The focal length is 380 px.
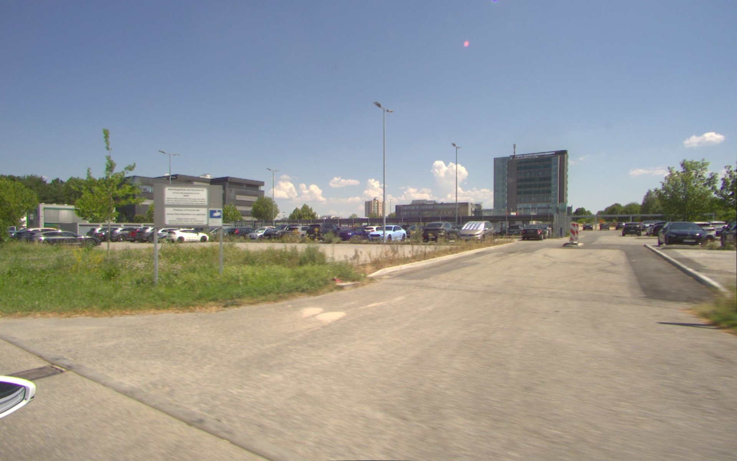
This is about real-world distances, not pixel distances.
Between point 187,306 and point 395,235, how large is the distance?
2487 cm

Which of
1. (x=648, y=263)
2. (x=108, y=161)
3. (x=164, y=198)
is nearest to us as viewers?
(x=164, y=198)

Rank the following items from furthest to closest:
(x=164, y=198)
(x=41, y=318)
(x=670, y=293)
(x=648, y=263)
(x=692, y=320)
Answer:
1. (x=648, y=263)
2. (x=164, y=198)
3. (x=670, y=293)
4. (x=41, y=318)
5. (x=692, y=320)

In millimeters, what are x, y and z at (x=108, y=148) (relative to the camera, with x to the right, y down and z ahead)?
(-8812, -2880, 12745)

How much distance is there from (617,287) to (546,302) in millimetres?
2799

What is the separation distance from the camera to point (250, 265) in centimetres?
973

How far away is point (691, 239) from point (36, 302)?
27.2m

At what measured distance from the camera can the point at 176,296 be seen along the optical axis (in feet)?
26.5

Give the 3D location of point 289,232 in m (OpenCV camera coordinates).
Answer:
(-7.58, -0.47, 36.00)

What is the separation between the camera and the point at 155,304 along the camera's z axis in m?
7.66

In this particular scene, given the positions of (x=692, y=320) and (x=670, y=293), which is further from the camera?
(x=670, y=293)

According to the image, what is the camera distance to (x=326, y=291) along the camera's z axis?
28.2 ft

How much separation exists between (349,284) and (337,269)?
0.92 m

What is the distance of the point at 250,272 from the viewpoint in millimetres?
9112

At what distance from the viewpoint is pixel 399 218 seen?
4757cm

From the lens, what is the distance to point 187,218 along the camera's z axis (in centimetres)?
905

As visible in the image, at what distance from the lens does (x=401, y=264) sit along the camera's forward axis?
1293 centimetres

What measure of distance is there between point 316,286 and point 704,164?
5426cm

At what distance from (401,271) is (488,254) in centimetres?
753

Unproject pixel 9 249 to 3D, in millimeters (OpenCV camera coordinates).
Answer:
(-19526, 626, 20452)

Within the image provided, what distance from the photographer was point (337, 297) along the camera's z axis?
807 cm

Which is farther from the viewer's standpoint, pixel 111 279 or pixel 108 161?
pixel 108 161

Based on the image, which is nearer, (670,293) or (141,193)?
(670,293)
